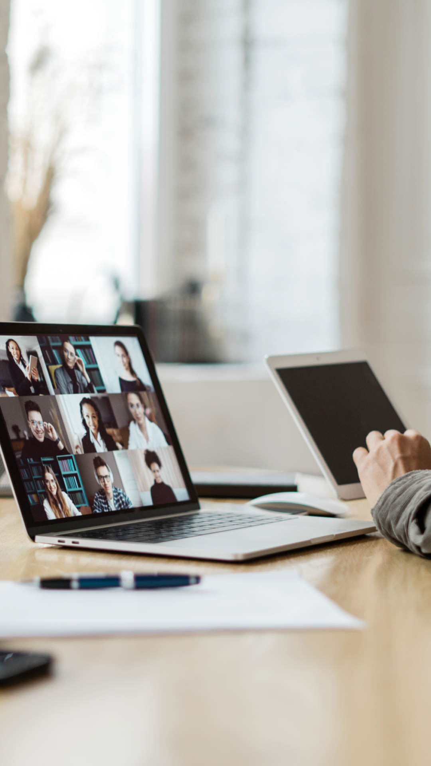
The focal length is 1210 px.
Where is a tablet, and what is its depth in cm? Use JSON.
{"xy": [334, 409], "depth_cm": 146.9}
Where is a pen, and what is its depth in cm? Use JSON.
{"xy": [114, 581], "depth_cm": 98.2}
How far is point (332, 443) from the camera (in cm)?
143.0
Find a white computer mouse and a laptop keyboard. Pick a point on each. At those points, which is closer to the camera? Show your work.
White computer mouse: pixel (300, 504), depth ~ 137.6 cm
Laptop keyboard: pixel (178, 528), depth ~ 123.6 cm
Comparison: 123.6 < 137.6
Closer: laptop keyboard
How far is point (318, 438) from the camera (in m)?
1.423
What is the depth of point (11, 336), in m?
1.269
